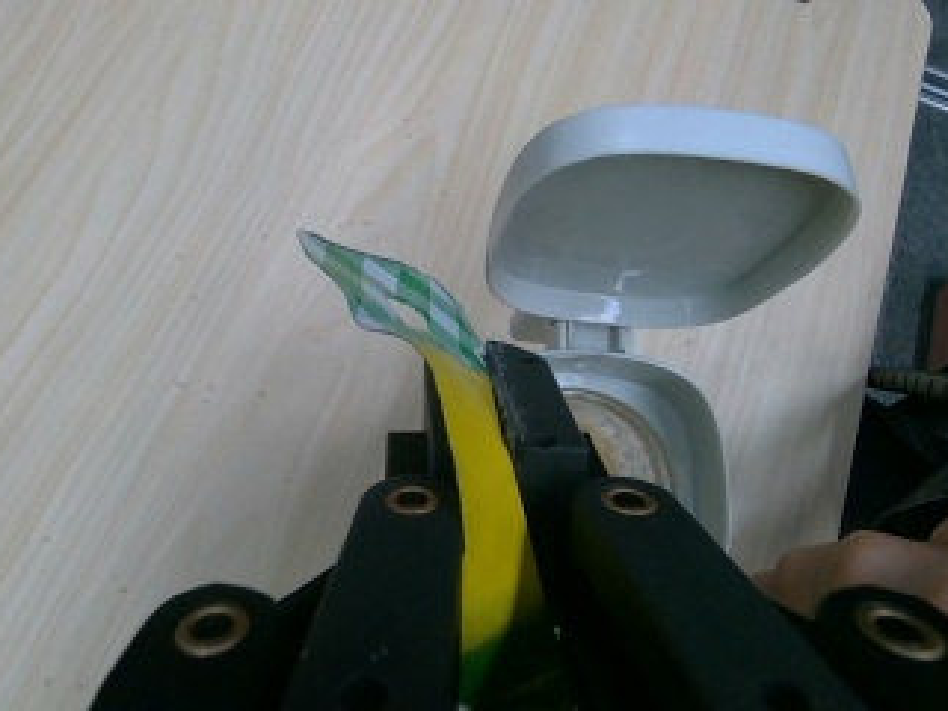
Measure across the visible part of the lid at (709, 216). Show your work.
Actual size ≈ 7.3 cm
Edges: (496, 216), (857, 216)
Apparent size = 857 − 496 = 361 px
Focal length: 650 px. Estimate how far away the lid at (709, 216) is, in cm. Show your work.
Distance from the camera = focal length × actual size / apparent size = 650 × 7.3 / 361 = 13.1 cm
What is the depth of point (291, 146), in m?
0.317
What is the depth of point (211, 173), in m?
0.310
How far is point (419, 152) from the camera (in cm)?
32.1
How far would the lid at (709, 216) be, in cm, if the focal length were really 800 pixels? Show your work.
Distance from the camera = focal length × actual size / apparent size = 800 × 7.3 / 361 = 16.2 cm
